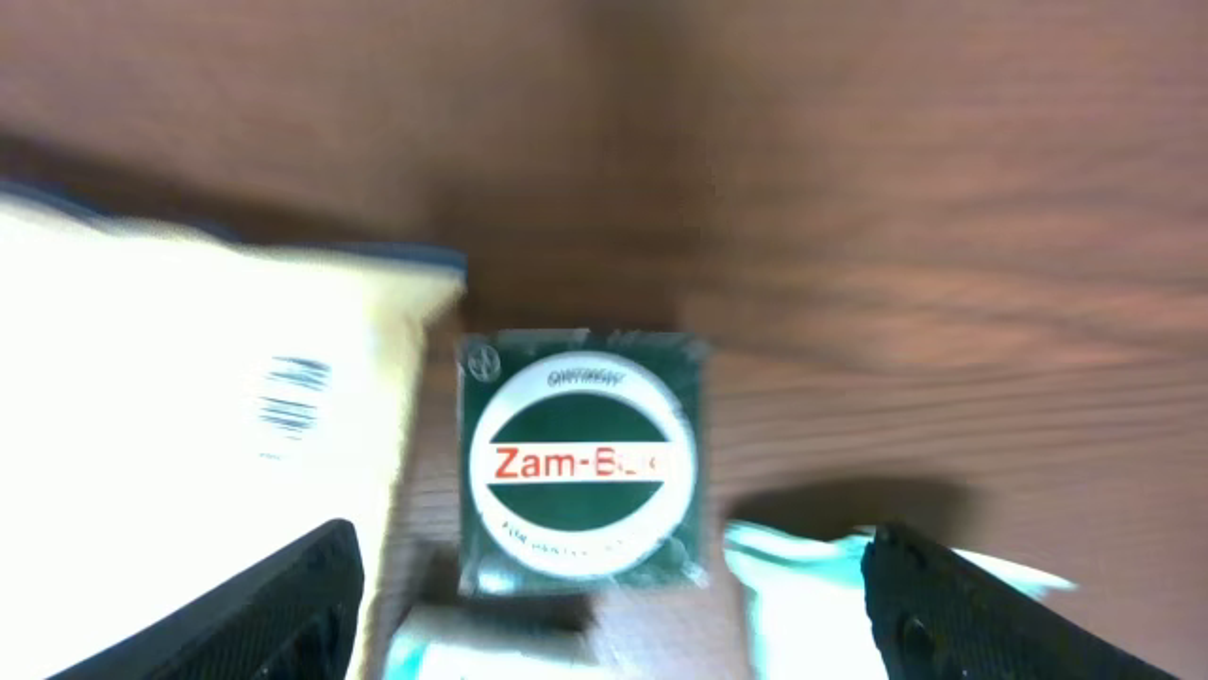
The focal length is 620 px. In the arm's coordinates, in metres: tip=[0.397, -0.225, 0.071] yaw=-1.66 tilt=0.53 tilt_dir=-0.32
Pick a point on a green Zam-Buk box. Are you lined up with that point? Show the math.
Green Zam-Buk box: pixel (580, 463)
Where the gripper would land: (576, 497)
Gap right in the image ≈ 0.001 m
Gap up in the image ≈ 0.007 m
Image right, in the arm's axes = (cos(yaw), sin(yaw)) = (cos(-1.66), sin(-1.66)) = (-0.089, -0.996)
Image up, in the arm's axes = (-sin(yaw), cos(yaw)) = (0.996, -0.089)
Move = gap right · image right + gap up · image up = 0.001 · (-0.089, -0.996) + 0.007 · (0.996, -0.089) = (0.007, -0.002) m
Goal = tip + move = (0.397, -0.225) + (0.007, -0.002) = (0.404, -0.227) m
Distance to move = √(0.007² + (-0.002)²) = 0.007 m
Lined up (within 0.02 m)? 0.007 < 0.02, so yes
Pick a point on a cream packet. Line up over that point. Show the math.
Cream packet: pixel (189, 416)
Where the gripper would land: (576, 497)
Gap right in the image ≈ -0.079 m
Gap up in the image ≈ 0.019 m
Image right, in the arm's axes = (cos(yaw), sin(yaw)) = (cos(-1.66), sin(-1.66)) = (-0.089, -0.996)
Image up, in the arm's axes = (-sin(yaw), cos(yaw)) = (0.996, -0.089)
Move = gap right · image right + gap up · image up = -0.079 · (-0.089, -0.996) + 0.019 · (0.996, -0.089) = (0.026, 0.077) m
Goal = tip + move = (0.397, -0.225) + (0.026, 0.077) = (0.423, -0.148) m
Distance to move = √(0.026² + 0.077²) = 0.081 m
Lined up before moving (within 0.02 m)? 0.081 ≥ 0.02, so no
